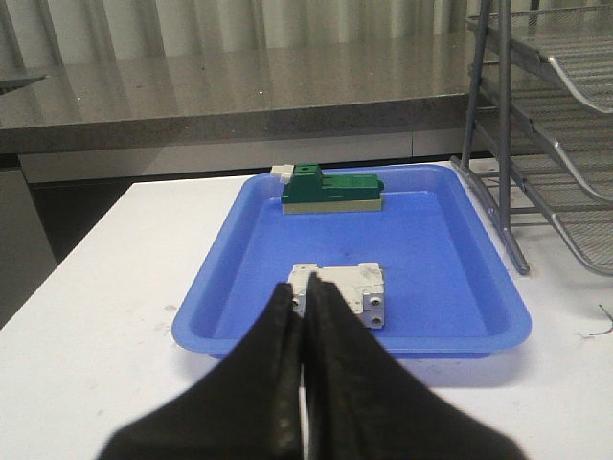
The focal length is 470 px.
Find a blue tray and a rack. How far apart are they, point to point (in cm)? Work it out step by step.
Blue tray: pixel (454, 304), depth ≈ 38.8 cm
Rack: pixel (552, 146), depth ≈ 36.0 cm
Offset in the image plane ≈ 14.2 cm
Depth offset = 38.8 - 36.0 = 2.8 cm
Straight-line distance = √(offset in the image plane² + depth offset²) = √(14.2² + 2.8²) = 14.5 cm
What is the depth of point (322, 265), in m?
0.456
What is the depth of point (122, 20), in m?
1.201
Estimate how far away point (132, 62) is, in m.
1.177
